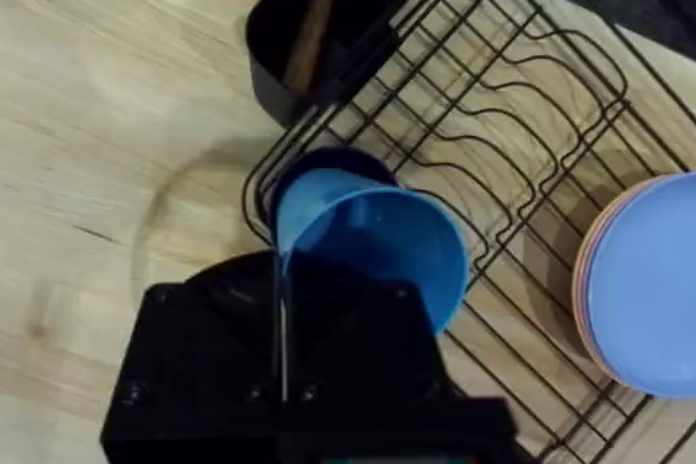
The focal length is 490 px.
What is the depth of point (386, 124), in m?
0.396
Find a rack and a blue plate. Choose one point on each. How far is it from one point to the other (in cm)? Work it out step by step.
Rack: pixel (519, 113), depth ≈ 41.1 cm
Blue plate: pixel (644, 280), depth ≈ 39.9 cm
Difference in the image plane ≈ 16.8 cm
Depth difference = 41.1 − 39.9 = 1.2 cm
Distance = √(difference in the image plane² + depth difference²) = √(16.8² + 1.2²) = 16.8 cm
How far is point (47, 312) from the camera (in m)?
0.369
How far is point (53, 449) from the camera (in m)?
0.374
